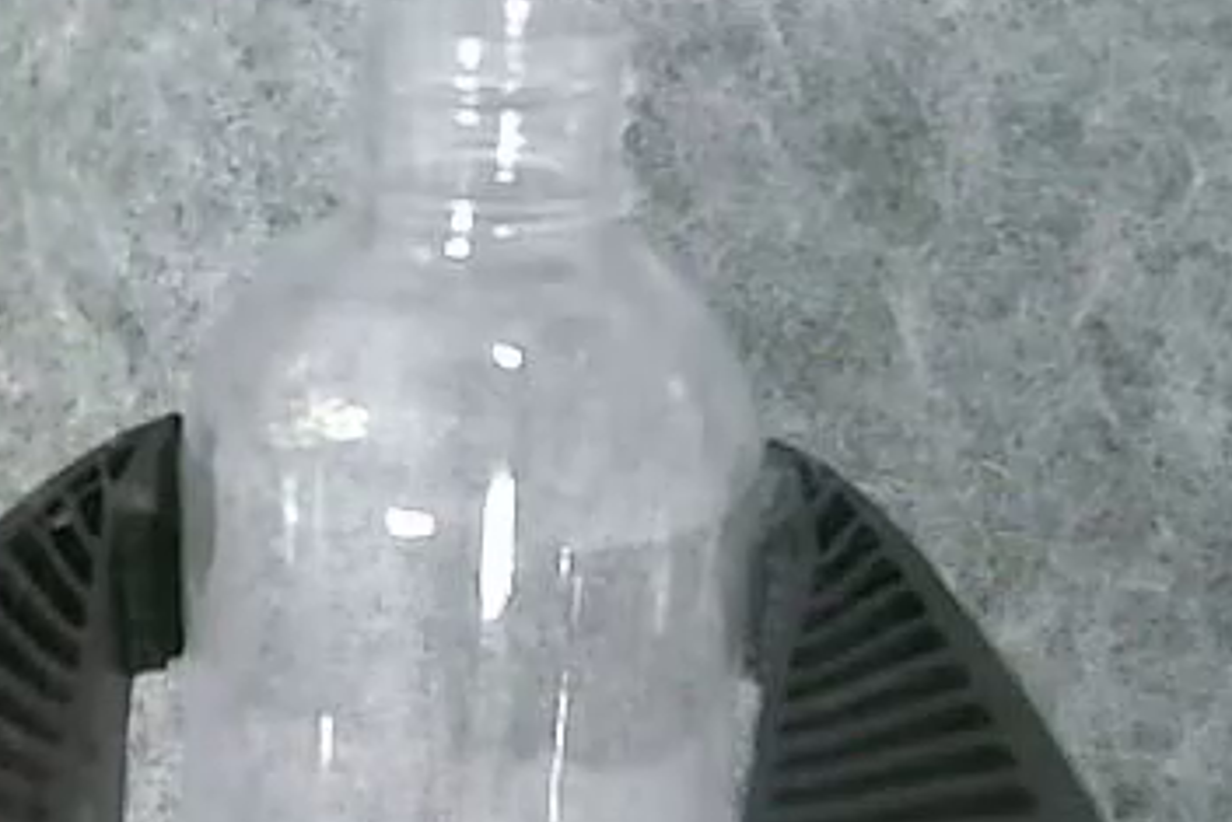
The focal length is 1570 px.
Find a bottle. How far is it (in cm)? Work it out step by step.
Pixel: (477, 445)
Edge pixels: (187, 527), (730, 541)
Span in the image = sqrt((730 - 187)**2 + (541 - 527)**2) = 543 px
Physical span ~ 4.6 cm
Distance = focal length * physical span / span in the image = 1570 * 4.6 / 543 = 13.3 cm
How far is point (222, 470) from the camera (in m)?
0.134
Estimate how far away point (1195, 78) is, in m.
0.178
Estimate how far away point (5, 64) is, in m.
0.180
